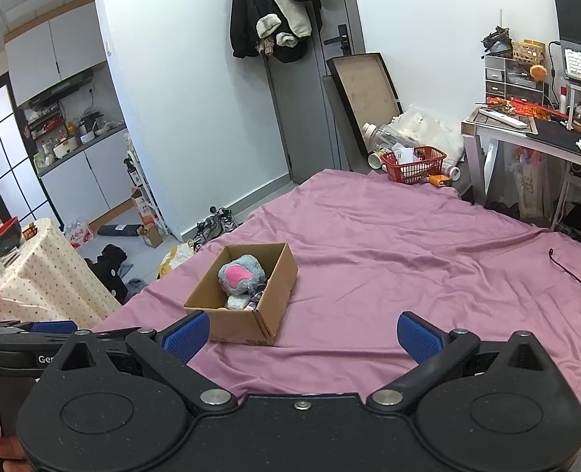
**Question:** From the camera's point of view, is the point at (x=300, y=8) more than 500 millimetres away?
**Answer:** yes

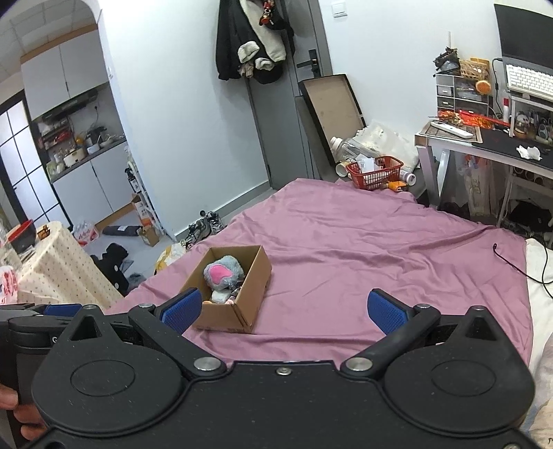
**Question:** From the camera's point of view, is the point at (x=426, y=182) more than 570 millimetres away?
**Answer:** yes

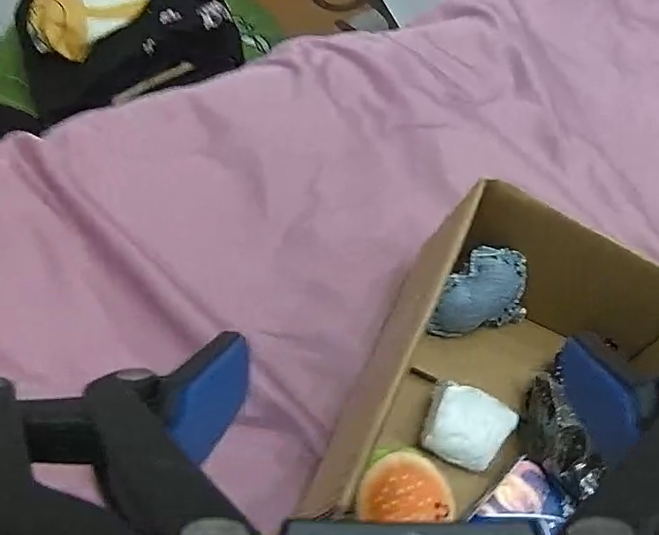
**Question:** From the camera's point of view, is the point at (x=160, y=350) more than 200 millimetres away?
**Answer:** yes

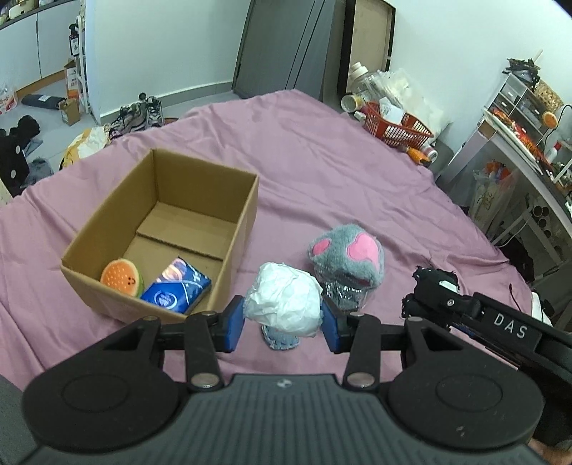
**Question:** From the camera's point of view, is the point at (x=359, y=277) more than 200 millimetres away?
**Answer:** yes

